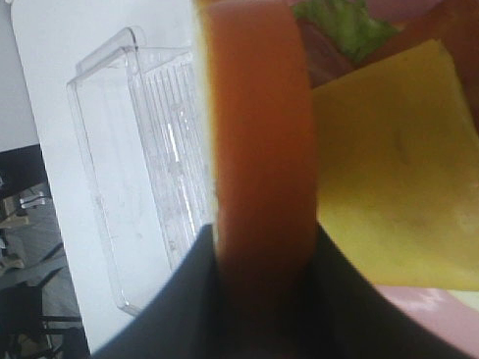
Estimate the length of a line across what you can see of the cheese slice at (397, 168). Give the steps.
Actual size ≈ 8.1 cm
Endpoints: (357, 71), (446, 288)
Size in the image = √((446 - 357)² + (288 - 71)²) = 235 px
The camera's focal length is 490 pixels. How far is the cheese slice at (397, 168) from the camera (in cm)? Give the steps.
Depth = focal length × actual size / size in the image = 490 × 8.1 / 235 = 16.9 cm
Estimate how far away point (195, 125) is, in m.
0.342
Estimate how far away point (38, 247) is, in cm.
316.1
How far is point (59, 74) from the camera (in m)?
0.574
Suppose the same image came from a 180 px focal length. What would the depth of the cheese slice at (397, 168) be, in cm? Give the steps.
Depth = focal length × actual size / size in the image = 180 × 8.1 / 235 = 6.2 cm
